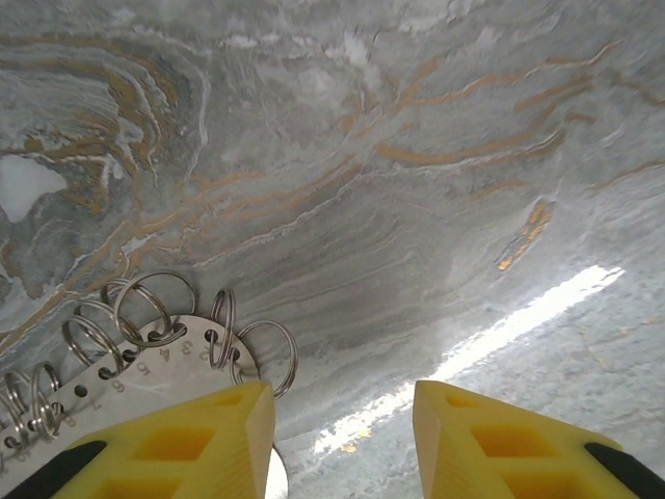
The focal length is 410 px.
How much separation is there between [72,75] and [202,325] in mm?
81

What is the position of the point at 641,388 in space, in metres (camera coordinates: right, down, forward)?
(0.093, 0.042, 0.124)

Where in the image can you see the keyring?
[166,360]

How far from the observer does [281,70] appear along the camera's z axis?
11.4cm

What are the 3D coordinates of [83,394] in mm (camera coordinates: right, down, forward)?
(-81, 46, 129)

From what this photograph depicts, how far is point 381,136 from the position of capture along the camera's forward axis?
0.116 meters

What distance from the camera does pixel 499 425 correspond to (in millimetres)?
71

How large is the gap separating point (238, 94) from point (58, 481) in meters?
0.097

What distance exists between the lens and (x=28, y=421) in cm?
13.0

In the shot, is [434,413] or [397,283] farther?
[397,283]

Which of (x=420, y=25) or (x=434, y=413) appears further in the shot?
(x=420, y=25)

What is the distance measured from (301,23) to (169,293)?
0.087 metres

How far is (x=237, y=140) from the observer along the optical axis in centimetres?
11.7

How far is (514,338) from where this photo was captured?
123 mm

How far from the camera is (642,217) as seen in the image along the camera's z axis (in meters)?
0.117

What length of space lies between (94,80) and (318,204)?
0.241 ft

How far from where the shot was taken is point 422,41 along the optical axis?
0.112 metres
